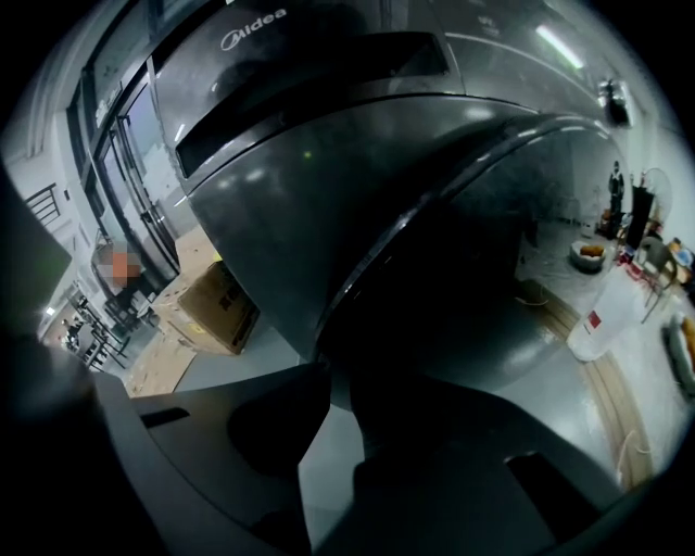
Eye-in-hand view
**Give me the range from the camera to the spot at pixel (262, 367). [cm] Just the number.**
71.7

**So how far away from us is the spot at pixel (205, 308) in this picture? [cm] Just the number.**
65.5

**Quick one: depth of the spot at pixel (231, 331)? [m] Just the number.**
0.792

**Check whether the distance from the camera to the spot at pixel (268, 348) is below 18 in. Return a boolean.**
false

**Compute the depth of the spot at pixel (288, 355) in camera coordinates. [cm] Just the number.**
74.3

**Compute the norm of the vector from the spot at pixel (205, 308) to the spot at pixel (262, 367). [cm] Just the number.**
40.6

